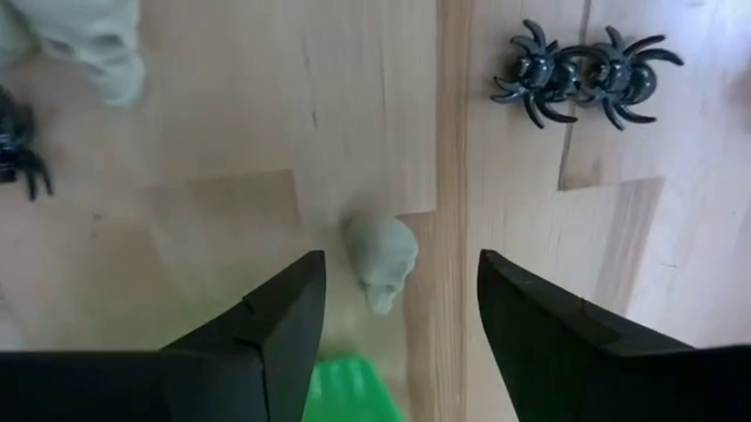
Projected onto the approach axis, the distance from the fingertips to the cream skull comes to 0.9 centimetres.
The left-right offset of the cream skull with respect to the end effector is 0.8 centimetres left.
